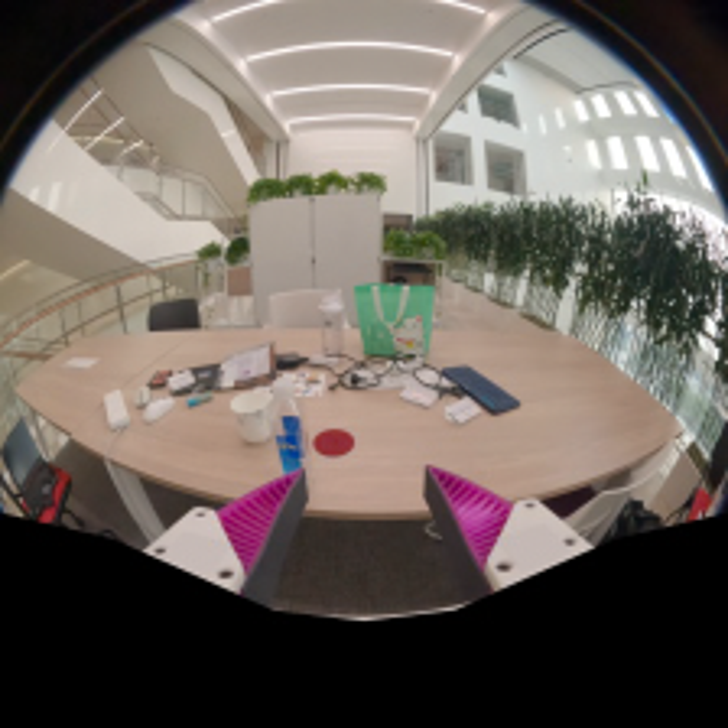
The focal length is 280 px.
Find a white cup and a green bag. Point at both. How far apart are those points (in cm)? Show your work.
White cup: pixel (255, 417), depth ≈ 55.0 cm
Green bag: pixel (398, 316), depth ≈ 96.8 cm
Gap across the image ≈ 43.5 cm
Depth gap = 96.8 − 55.0 = 41.8 cm
Straight-line distance = √(gap across the image² + depth gap²) = √(43.5² + 41.8²) = 60.3 cm
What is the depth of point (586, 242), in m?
1.952
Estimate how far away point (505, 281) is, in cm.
364.4
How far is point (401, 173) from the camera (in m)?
6.289
